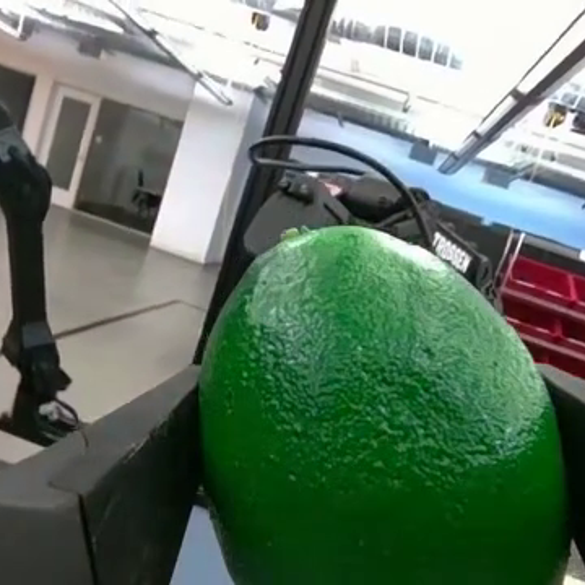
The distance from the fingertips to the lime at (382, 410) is 3.3 cm.
